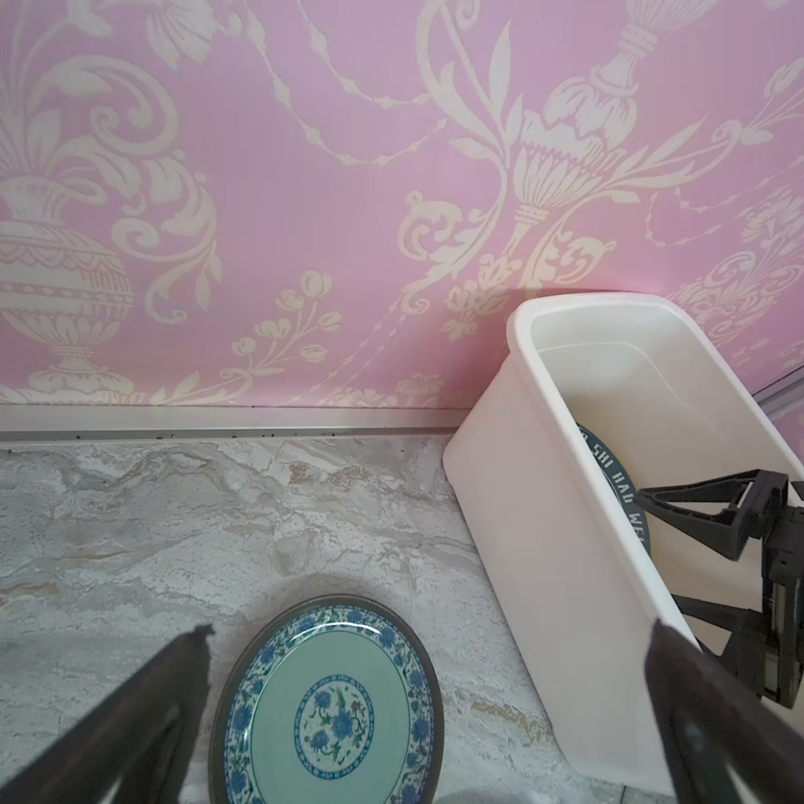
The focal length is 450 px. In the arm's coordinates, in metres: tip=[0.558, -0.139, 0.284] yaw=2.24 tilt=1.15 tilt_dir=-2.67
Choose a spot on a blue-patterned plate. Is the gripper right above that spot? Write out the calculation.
Blue-patterned plate: pixel (327, 721)
Going straight down, the gripper lands at: (257, 726)
Offset right in the image: about 0.045 m
Offset up in the image: about 0.002 m
Image right, in the arm's axes = (cos(yaw), sin(yaw)) = (cos(2.24), sin(2.24)) = (-0.620, 0.784)
Image up, in the arm's axes = (-sin(yaw), cos(yaw)) = (-0.784, -0.620)
Move = offset right * image right + offset up * image up = 0.045 * (-0.620, 0.784) + 0.002 * (-0.784, -0.620) = (-0.029, 0.034) m
New position = tip + move = (0.558, -0.139) + (-0.029, 0.034) = (0.529, -0.105) m
Distance to move = sqrt((-0.029)^2 + 0.034^2) = 0.045 m
Lined up (within 0.02 m)? 0.045 >= 0.02, so no
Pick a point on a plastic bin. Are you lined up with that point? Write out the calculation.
Plastic bin: pixel (614, 364)
Going straight down, the gripper lands at: (257, 726)
Offset right in the image: about 0.277 m
Offset up in the image: about 0.283 m
Image right, in the arm's axes = (cos(yaw), sin(yaw)) = (cos(2.24), sin(2.24)) = (-0.620, 0.784)
Image up, in the arm's axes = (-sin(yaw), cos(yaw)) = (-0.784, -0.620)
Move = offset right * image right + offset up * image up = 0.277 * (-0.620, 0.784) + 0.283 * (-0.784, -0.620) = (-0.394, 0.042) m
New position = tip + move = (0.558, -0.139) + (-0.394, 0.042) = (0.164, -0.097) m
Distance to move = sqrt((-0.394)^2 + 0.042^2) = 0.396 m
Lined up (within 0.02 m)? 0.396 >= 0.02, so no
